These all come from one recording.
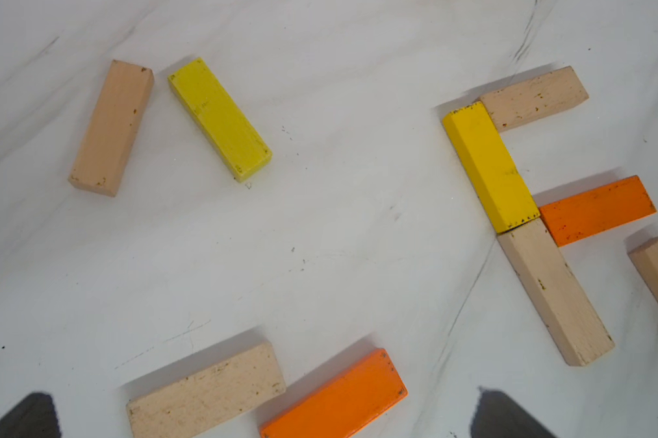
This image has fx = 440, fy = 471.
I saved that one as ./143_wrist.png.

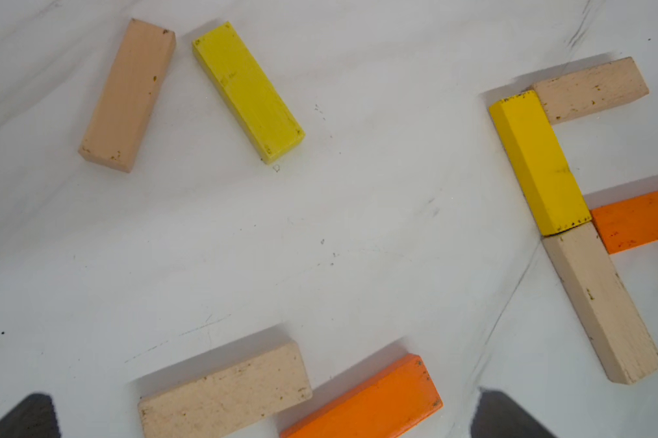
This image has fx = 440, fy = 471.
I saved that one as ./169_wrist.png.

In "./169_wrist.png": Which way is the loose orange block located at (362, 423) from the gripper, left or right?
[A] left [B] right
B

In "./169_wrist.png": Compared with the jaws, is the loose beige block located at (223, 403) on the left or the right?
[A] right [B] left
B

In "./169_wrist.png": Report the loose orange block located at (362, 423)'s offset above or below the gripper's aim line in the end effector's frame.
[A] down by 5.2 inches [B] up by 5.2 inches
A

